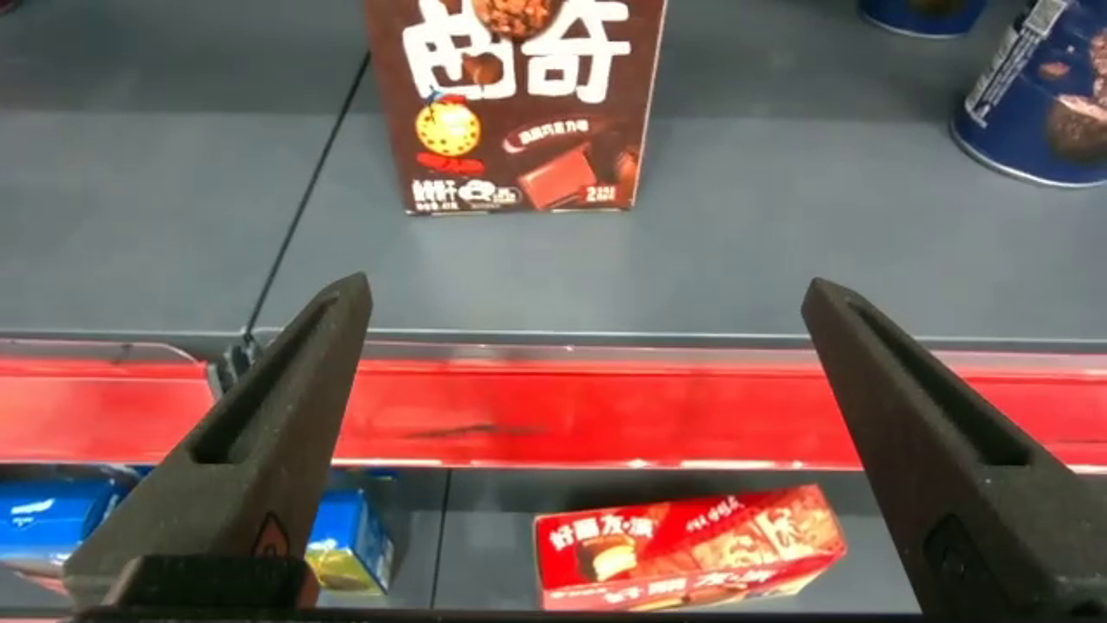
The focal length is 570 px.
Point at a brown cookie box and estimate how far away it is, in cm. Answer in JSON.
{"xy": [516, 77], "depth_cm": 17.9}
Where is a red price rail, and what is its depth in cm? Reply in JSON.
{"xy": [486, 407], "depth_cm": 18.6}
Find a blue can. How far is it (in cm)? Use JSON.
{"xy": [1028, 127], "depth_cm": 22.8}
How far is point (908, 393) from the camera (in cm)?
8.9
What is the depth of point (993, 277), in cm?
20.6
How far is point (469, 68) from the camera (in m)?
0.18
